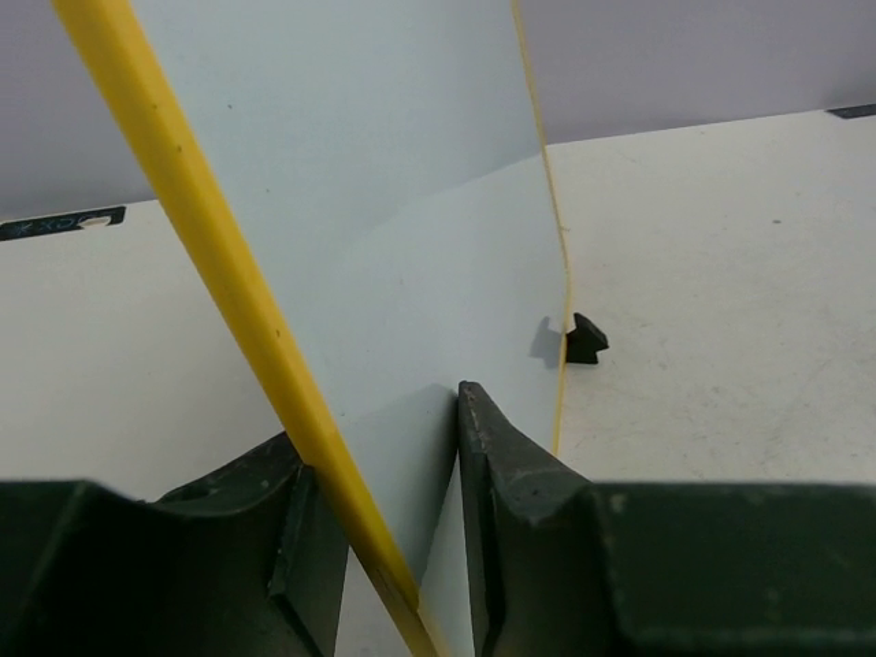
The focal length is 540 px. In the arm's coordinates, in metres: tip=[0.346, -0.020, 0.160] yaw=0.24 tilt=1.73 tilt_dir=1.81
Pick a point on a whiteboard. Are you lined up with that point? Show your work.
Whiteboard: at (363, 133)
Spot straight below the gripper: (408, 394)
Error right in the image ≈ -0.009 m
Error up in the image ≈ 0.019 m
Image right, in the arm's axes = (cos(yaw), sin(yaw)) = (cos(0.24), sin(0.24)) = (0.971, 0.238)
Image up, in the arm's axes = (-sin(yaw), cos(yaw)) = (-0.238, 0.971)
Move = error right × image right + error up × image up = -0.009 × (0.971, 0.238) + 0.019 × (-0.238, 0.971) = (-0.013, 0.016) m
Target = tip + move = (0.346, -0.020) + (-0.013, 0.016) = (0.333, -0.004) m
Distance to move = √((-0.013)² + 0.016²) = 0.021 m
Lined up (within 0.02 m)? 0.021 ≥ 0.02, so no
